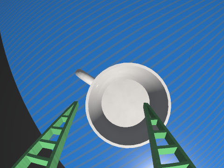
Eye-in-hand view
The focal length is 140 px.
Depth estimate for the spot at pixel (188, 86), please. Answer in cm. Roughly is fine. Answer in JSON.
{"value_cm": 23}
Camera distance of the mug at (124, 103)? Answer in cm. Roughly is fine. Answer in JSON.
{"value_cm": 23}
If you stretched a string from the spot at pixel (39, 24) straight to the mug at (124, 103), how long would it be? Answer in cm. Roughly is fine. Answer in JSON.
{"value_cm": 25}
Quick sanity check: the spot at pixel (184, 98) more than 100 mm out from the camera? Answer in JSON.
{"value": true}
